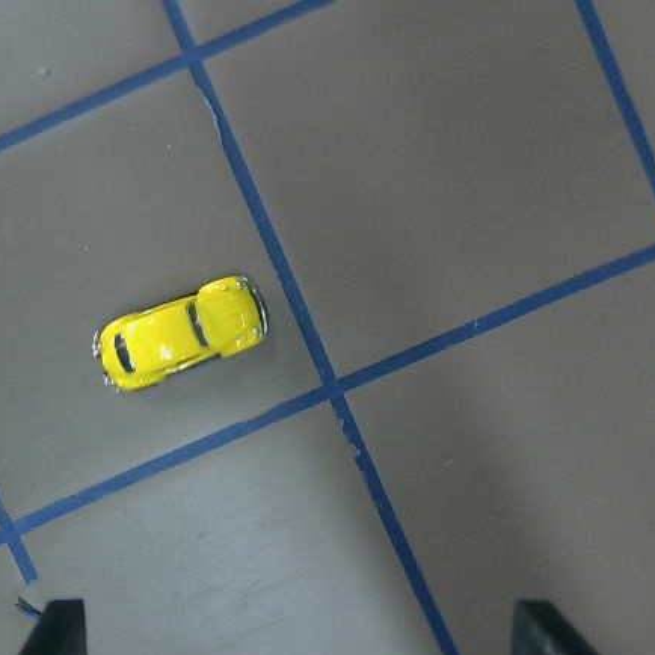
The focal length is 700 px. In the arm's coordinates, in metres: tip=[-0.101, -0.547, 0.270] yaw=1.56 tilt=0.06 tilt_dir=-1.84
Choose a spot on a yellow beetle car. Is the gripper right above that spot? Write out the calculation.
Yellow beetle car: at (221, 320)
Going straight down, the gripper lands at: (285, 418)
Error right in the image ~ -0.037 m
Error up in the image ~ 0.062 m
Image right, in the arm's axes = (cos(yaw), sin(yaw)) = (cos(1.56), sin(1.56)) = (0.011, 1.000)
Image up, in the arm's axes = (-sin(yaw), cos(yaw)) = (-1.000, 0.011)
Move = error right * image right + error up * image up = -0.037 * (0.011, 1.000) + 0.062 * (-1.000, 0.011) = (-0.062, -0.036) m
New position = tip + move = (-0.101, -0.547) + (-0.062, -0.036) = (-0.163, -0.583) m
Length of the move = sqrt((-0.062)**2 + (-0.036)**2) = 0.072 m
Lined up (within 0.02 m)? 0.072 >= 0.02, so no
